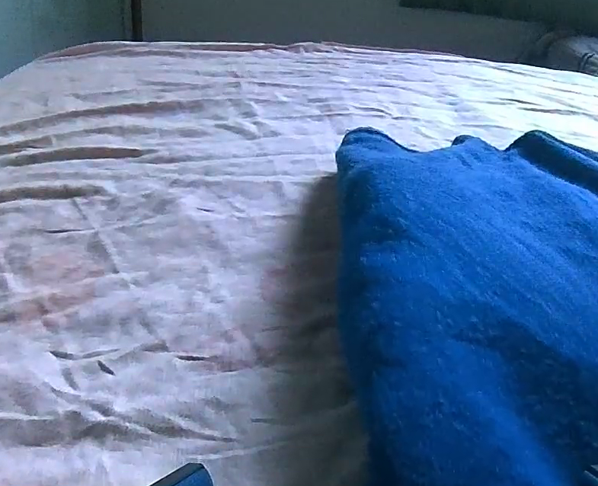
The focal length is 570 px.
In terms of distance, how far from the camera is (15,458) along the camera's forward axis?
153 millimetres

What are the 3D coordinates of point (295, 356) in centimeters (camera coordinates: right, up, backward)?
(-0.1, -3.9, -19.3)

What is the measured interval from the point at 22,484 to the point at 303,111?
13.73 inches

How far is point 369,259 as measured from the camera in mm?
178

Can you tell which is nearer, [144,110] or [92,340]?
[92,340]

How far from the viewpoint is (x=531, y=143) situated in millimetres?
303

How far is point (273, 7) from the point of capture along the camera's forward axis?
4.741ft

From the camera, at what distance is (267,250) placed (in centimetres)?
25.5

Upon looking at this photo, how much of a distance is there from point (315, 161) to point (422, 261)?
0.606 ft

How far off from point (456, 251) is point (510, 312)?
0.030 m

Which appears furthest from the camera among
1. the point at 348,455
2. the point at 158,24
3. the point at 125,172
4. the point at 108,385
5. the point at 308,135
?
the point at 158,24

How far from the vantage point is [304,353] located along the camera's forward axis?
7.66 inches

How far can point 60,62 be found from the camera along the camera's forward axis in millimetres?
648

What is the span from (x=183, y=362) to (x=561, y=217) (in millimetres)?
160

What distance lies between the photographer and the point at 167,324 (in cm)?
21.0

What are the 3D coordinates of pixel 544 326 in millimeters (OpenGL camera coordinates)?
(73, -24, -157)

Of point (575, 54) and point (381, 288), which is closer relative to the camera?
point (381, 288)

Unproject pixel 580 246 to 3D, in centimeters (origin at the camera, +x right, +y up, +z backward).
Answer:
(10.8, 0.1, -20.0)

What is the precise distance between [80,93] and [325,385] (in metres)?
0.446

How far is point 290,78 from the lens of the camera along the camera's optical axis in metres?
0.527

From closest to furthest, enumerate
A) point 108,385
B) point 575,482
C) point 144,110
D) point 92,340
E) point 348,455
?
1. point 575,482
2. point 348,455
3. point 108,385
4. point 92,340
5. point 144,110

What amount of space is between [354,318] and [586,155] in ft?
0.718

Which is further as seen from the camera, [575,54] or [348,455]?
[575,54]
